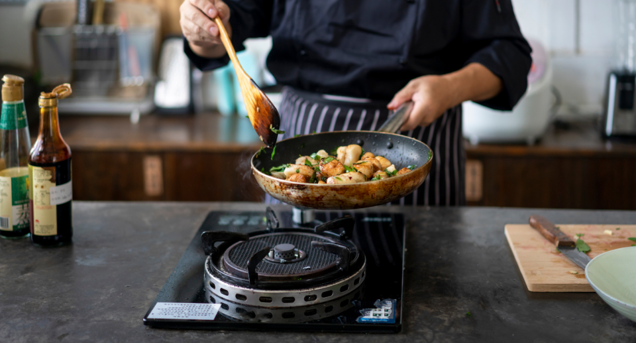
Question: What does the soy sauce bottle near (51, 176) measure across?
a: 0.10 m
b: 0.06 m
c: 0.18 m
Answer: b

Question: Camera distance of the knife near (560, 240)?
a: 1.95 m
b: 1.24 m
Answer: b

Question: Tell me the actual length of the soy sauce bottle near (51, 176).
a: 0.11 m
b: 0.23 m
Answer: b

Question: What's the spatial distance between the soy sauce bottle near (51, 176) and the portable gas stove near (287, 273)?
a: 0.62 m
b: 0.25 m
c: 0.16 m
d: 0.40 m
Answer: d

